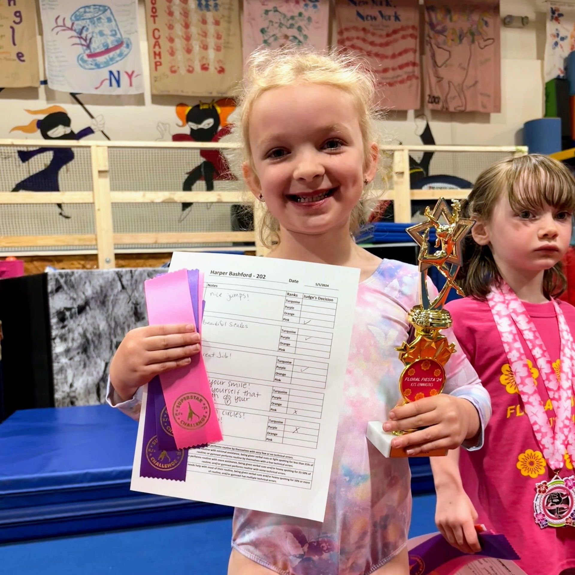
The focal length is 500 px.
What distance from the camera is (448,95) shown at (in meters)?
4.09

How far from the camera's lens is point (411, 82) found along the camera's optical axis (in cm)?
400

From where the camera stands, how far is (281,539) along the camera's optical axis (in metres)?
0.61

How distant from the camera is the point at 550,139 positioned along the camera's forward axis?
3.99m

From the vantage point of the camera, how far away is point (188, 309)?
598 mm

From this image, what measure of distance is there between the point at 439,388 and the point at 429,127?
13.1 feet

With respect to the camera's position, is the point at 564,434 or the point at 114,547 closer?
the point at 564,434

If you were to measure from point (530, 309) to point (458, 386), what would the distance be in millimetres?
381

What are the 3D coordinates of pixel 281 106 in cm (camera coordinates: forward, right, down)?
(62, -1, -23)

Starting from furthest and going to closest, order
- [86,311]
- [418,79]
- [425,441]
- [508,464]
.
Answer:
[418,79]
[86,311]
[508,464]
[425,441]

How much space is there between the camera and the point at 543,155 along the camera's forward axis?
0.97 meters

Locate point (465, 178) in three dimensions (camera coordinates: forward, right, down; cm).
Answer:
(412, 148, -91)

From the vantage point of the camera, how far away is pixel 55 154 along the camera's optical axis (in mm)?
3285

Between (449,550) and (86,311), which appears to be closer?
(449,550)

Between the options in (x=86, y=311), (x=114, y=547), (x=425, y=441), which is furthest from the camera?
(x=86, y=311)

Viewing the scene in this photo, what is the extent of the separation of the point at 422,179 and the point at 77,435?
338cm

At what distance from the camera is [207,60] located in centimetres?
361

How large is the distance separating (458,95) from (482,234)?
11.8ft

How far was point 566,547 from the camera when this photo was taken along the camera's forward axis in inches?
33.4

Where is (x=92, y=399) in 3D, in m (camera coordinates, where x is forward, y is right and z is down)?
(2.09, -0.82, 0.47)

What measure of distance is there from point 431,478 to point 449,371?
1.05 m

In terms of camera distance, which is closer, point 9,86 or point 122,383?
point 122,383

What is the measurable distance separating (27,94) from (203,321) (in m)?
3.65
